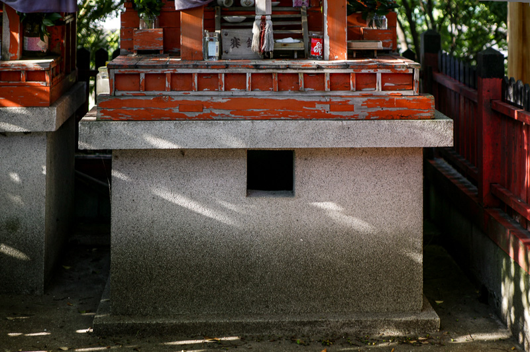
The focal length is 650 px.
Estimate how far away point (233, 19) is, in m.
5.855
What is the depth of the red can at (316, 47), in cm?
549.2
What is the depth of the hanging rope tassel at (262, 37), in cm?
537.9
